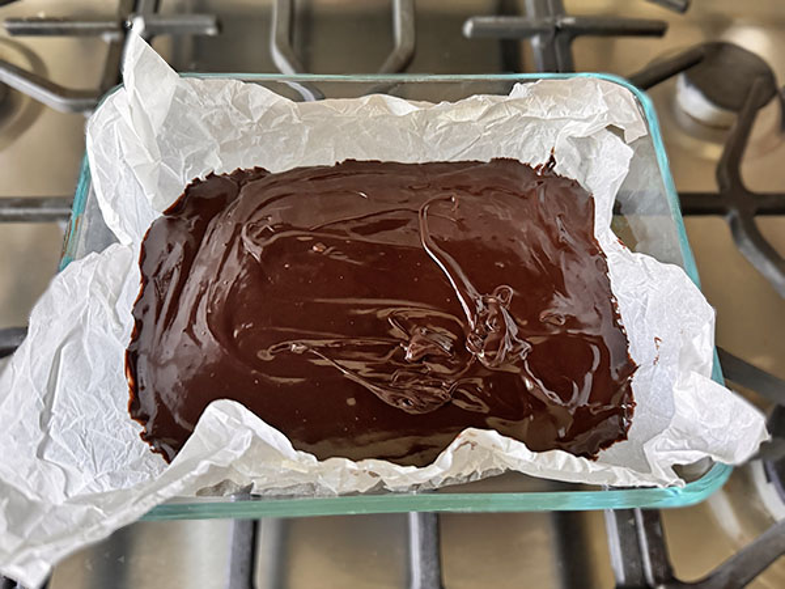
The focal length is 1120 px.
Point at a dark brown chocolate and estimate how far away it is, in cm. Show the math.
Location: (382, 309)
Endpoints: (135, 305), (618, 317)
Span in the image = √((618 − 135)² + (317 − 305)²) = 483 px
True span ≈ 19.1 cm
Depth = focal length × true span / span in the image = 1120 × 19.1 / 483 = 44.3 cm
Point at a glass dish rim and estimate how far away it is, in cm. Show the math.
Location: (436, 496)
Endpoints: (64, 266), (718, 381)
Span in the image = √((718 − 64)² + (381 − 266)²) = 664 px
True span ≈ 22.7 cm
Depth = focal length × true span / span in the image = 1120 × 22.7 / 664 = 38.3 cm
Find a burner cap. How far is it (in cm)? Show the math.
Location: (724, 83)
Endpoints: (679, 104), (766, 63)
Span in the image = √((766 − 679)² + (104 − 63)²) = 96 px
True span ≈ 4.5 cm
Depth = focal length × true span / span in the image = 1120 × 4.5 / 96 = 52.5 cm
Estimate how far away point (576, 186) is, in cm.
48.1
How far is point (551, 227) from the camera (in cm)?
47.0
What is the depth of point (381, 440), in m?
0.42
